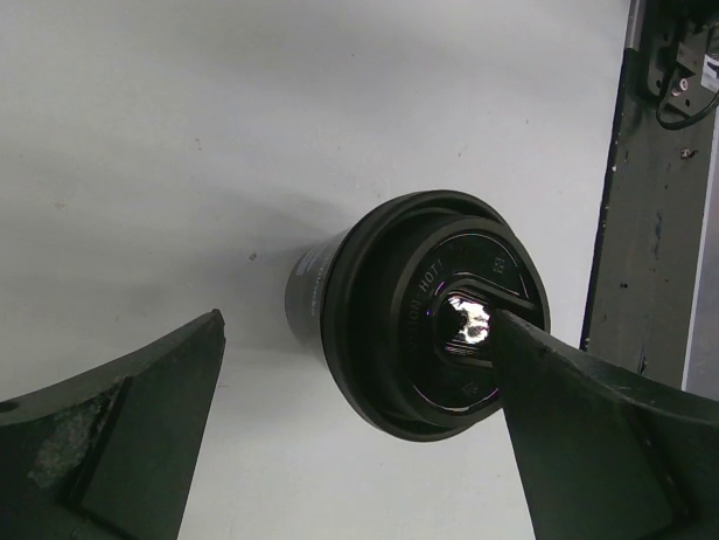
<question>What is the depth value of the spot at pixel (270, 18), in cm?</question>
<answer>Around 23.1cm.</answer>
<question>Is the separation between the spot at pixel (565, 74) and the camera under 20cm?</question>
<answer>No</answer>
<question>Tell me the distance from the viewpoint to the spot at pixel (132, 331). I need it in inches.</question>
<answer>Maybe 8.1in.</answer>
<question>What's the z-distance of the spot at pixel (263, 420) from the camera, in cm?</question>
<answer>The depth is 23.1cm.</answer>
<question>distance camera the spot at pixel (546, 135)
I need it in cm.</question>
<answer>That's 31.7cm.</answer>
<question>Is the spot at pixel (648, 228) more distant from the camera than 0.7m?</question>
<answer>No</answer>
